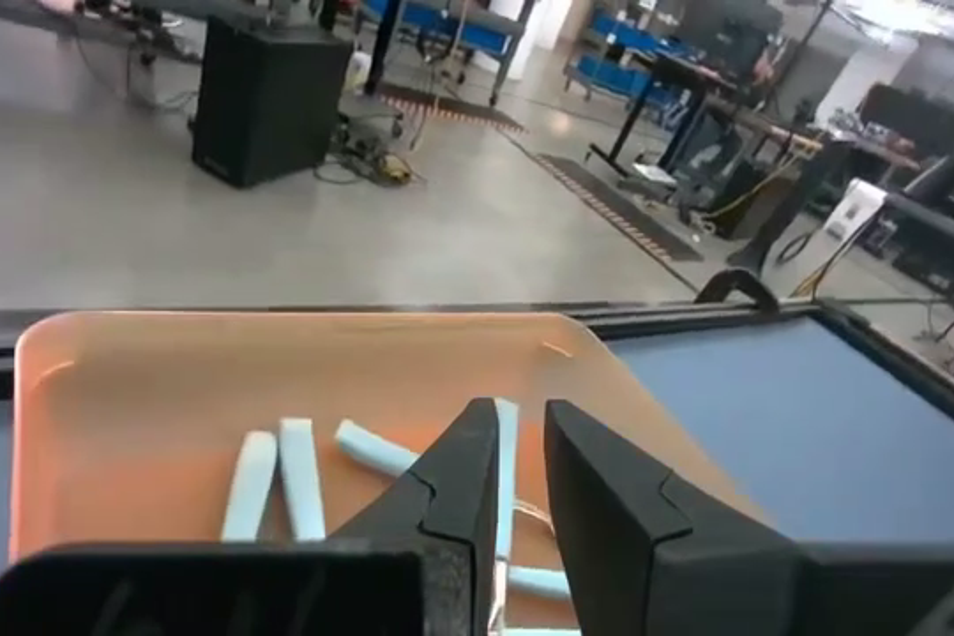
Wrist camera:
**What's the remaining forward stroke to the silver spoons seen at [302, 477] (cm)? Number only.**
10.7

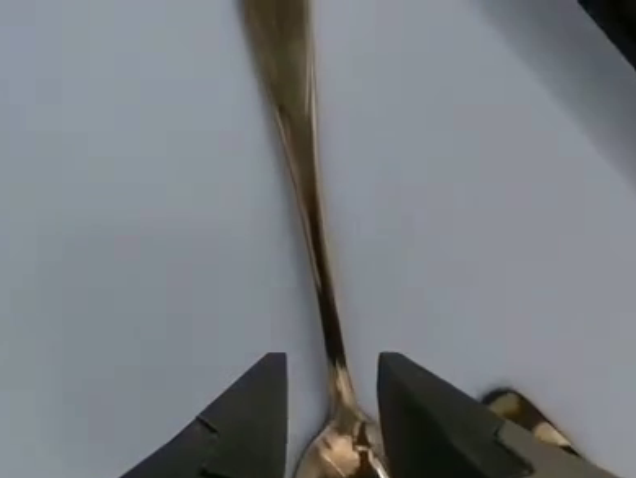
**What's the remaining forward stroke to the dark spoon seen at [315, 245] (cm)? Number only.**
4.3

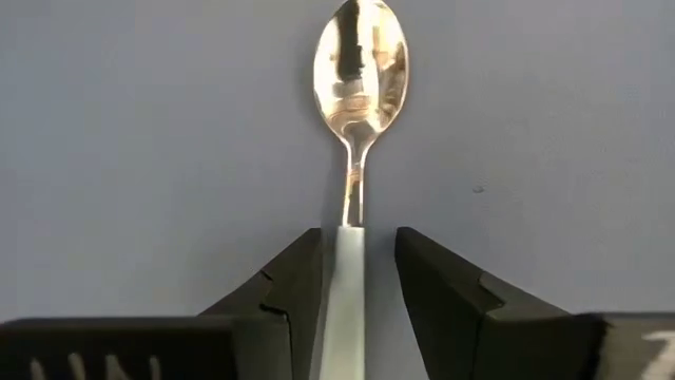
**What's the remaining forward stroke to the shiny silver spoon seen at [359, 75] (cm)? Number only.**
1.8

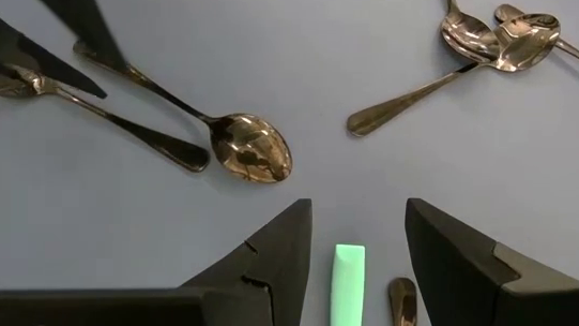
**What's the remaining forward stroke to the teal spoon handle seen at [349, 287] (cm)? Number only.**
7.4

